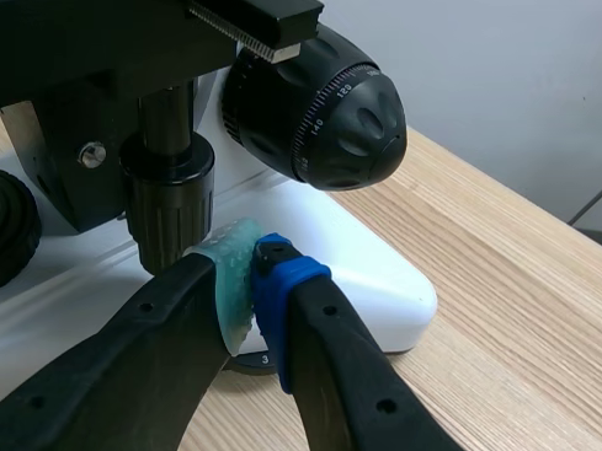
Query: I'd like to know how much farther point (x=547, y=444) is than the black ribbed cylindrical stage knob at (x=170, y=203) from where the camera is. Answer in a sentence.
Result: Subtracting the depth of the black ribbed cylindrical stage knob at (x=170, y=203) from that of point (x=547, y=444) gives 9.5 cm.
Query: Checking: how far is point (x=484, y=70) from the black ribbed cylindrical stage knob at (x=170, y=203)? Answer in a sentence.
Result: The vector from point (x=484, y=70) to the black ribbed cylindrical stage knob at (x=170, y=203) has a length of 105.5 cm.
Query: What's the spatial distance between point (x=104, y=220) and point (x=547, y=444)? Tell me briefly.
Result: The Euclidean distance from point (x=104, y=220) to point (x=547, y=444) measures 23.2 cm.
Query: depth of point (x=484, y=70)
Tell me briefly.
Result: Along the camera's viewing axis, point (x=484, y=70) is 104.3 cm out.
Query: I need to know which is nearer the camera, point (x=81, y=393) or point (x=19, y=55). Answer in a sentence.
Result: Of the two, point (x=81, y=393) and point (x=19, y=55), the one nearest the camera is point (x=81, y=393).
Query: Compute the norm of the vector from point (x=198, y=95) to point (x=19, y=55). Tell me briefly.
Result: The 3D distance between point (x=198, y=95) and point (x=19, y=55) comes to 9.1 cm.
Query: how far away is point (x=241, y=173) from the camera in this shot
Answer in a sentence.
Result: From the viewpoint of this photo, point (x=241, y=173) is 21.9 cm away.
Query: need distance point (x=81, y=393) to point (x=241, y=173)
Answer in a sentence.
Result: The actual distance between point (x=81, y=393) and point (x=241, y=173) is close to 16.1 cm.
